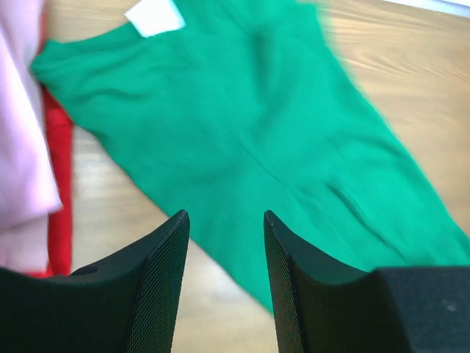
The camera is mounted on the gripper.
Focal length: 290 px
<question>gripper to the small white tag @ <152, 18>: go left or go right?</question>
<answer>Left, that's it.</answer>
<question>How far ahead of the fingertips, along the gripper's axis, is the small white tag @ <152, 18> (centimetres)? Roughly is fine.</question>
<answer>Estimated 16 centimetres.</answer>
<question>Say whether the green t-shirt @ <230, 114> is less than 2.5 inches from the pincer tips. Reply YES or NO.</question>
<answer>NO</answer>
